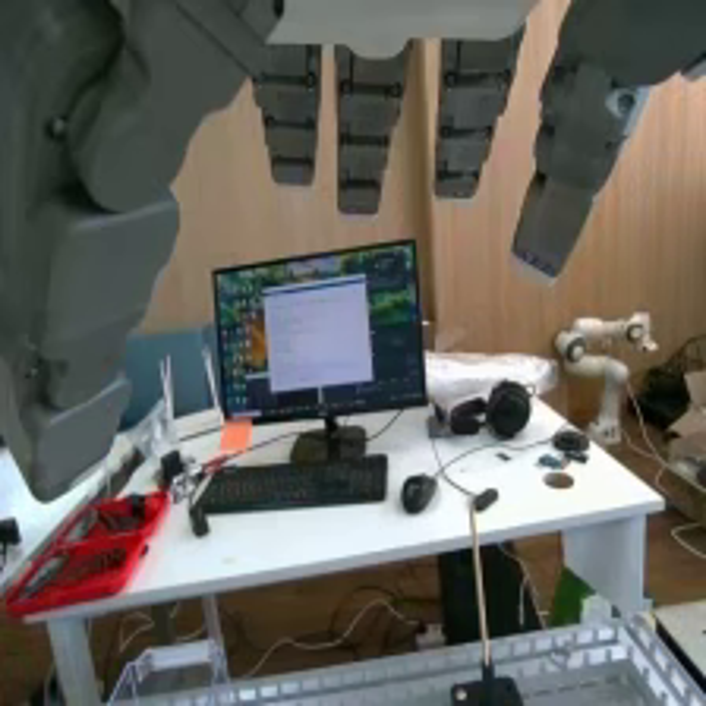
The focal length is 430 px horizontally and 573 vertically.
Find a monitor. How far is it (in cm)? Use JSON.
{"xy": [319, 338], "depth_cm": 112.6}
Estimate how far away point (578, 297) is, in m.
2.70
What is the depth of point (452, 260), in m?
2.54
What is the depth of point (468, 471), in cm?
98.3
